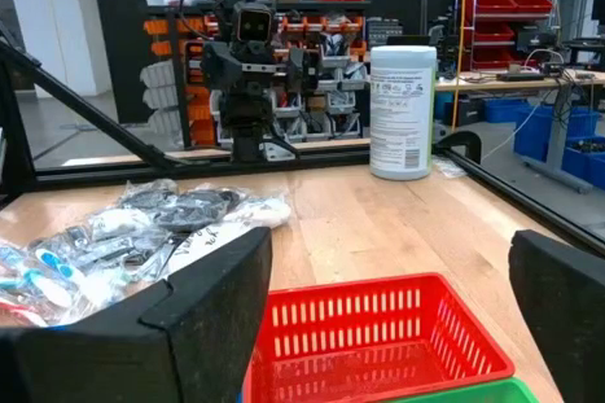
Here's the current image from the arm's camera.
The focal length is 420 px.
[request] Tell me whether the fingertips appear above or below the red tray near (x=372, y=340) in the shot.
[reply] above
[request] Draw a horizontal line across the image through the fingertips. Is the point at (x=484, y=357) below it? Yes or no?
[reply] yes
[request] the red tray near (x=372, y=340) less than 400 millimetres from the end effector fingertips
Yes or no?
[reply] yes
